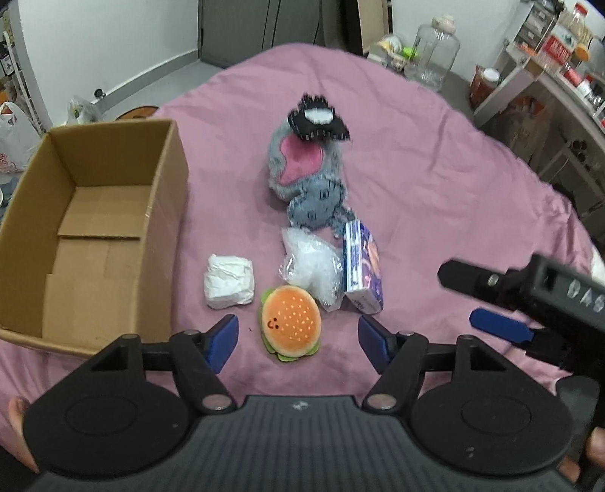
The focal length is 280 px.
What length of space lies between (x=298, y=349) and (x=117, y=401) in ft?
0.544

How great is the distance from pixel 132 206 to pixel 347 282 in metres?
0.222

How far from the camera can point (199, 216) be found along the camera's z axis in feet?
0.887

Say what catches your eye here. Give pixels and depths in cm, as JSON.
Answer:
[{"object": "pink sheet", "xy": [435, 159], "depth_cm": 37.4}, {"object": "burger plush", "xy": [290, 327], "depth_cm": 20.9}, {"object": "tissue pack", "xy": [363, 265], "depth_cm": 21.8}]

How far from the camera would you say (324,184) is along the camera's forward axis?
0.245 meters

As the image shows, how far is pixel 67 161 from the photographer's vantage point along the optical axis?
0.690 ft

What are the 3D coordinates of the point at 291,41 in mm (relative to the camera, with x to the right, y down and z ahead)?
(-34, -914, 972)

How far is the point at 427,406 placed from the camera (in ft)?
0.180

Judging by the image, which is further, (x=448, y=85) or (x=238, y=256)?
(x=448, y=85)

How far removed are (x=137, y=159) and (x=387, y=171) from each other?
0.963 feet

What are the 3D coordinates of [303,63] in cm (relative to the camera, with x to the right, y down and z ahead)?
(0.7, -35.1, 43.7)

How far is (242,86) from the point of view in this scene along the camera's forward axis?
384 millimetres

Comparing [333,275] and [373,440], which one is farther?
[333,275]

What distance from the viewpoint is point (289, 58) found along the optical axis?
0.443 metres

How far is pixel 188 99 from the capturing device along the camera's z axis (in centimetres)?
35.5

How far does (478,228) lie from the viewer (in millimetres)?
320

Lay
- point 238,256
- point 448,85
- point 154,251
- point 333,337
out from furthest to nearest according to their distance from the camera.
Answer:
point 448,85 → point 238,256 → point 333,337 → point 154,251

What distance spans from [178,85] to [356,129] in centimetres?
118.0
